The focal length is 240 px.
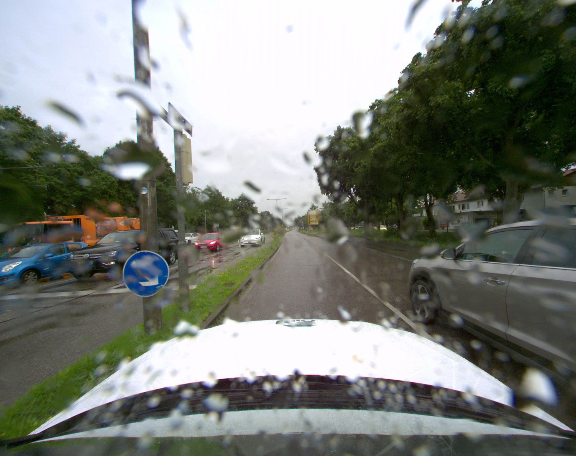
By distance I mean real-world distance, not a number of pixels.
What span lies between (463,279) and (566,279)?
1.12 metres

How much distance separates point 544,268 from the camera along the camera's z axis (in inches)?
83.7

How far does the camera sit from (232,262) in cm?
840

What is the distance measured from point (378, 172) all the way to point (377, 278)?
1386cm

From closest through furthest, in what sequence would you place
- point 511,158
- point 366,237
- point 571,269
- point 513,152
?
point 571,269
point 511,158
point 513,152
point 366,237

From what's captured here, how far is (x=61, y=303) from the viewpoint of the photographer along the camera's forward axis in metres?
2.84

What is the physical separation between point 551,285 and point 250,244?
69.9ft

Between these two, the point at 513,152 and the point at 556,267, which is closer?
the point at 556,267

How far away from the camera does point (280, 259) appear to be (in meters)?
11.9

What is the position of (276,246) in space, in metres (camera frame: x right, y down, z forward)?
(-0.89, 1.40, 18.20)

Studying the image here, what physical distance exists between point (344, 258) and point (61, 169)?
1448 inches

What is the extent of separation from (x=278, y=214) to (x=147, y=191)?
29656 mm

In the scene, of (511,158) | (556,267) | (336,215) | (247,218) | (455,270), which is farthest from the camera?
(247,218)

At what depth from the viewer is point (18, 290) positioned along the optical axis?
807cm

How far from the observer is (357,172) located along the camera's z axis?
18.6 m

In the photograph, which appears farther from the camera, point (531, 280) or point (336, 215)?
point (336, 215)

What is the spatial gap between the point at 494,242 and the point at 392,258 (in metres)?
9.75

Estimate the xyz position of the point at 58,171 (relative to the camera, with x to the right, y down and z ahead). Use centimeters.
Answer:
(-2812, -678, 3005)

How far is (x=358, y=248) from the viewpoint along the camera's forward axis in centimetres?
1760

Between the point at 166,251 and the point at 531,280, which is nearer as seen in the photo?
the point at 531,280

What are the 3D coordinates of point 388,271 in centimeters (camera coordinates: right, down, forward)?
(356, 152, 854)

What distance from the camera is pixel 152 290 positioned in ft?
10.7

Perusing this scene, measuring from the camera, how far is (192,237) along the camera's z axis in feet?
114
